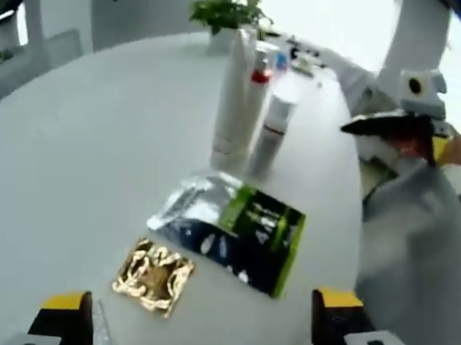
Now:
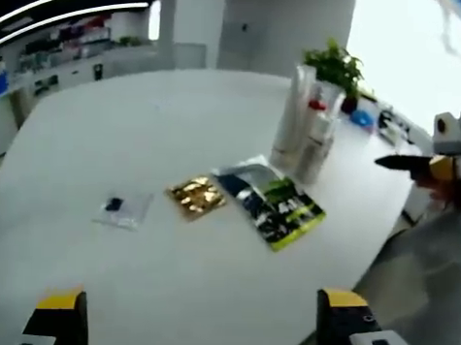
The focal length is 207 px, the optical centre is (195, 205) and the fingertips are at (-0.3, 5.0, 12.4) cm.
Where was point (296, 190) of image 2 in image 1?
[262, 198]
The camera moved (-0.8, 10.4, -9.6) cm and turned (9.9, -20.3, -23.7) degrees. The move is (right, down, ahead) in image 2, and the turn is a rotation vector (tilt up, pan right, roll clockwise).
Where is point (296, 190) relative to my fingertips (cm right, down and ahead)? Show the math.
Match in image 1: (262, 198)
Lens distortion: small
With the camera's turn undone = (262, 198) rotated by (-9.9, 20.3, 23.7) degrees = (347, 287)
Parallax in y = 287 − 190 = 97 px
Pixels from centre = 287 − 205 = 82 px
Depth = (focal length × move down − pixels from centre × move ahead) / parallax = (207 × 10.4 − 82 × (-9.6)) / 97 = (2152.8 − (-787.2)) / 97 = 2940 / 97 = 30.3 cm
Right of the camera ≈ 16.2 cm
Down from the camera ≈ -2.4 cm
From the fingertips = (right, down, depth) − fingertips = (16.2, -2.4, 30.3) − (-0.3, 5.0, 12.4) = (16.5, -7.4, 17.9) cm
Between the fingers? no
